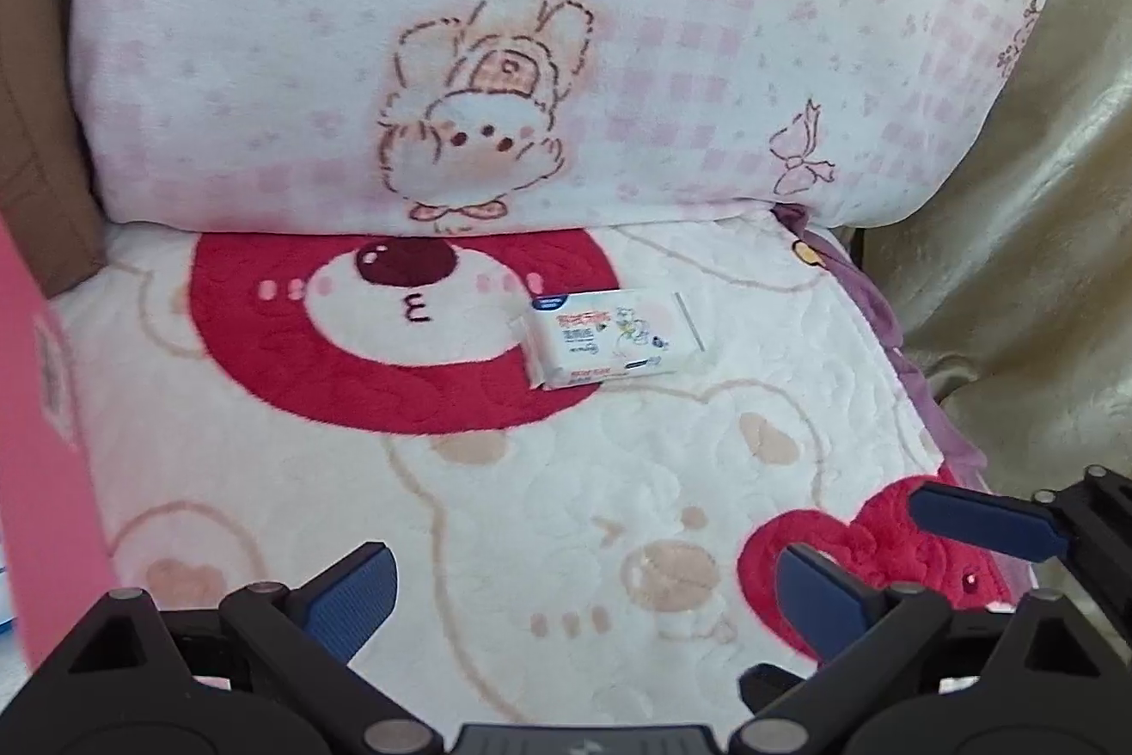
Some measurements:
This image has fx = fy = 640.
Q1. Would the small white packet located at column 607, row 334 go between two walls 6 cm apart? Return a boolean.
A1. true

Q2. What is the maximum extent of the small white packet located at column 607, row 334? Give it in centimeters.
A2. roughly 9.1 cm

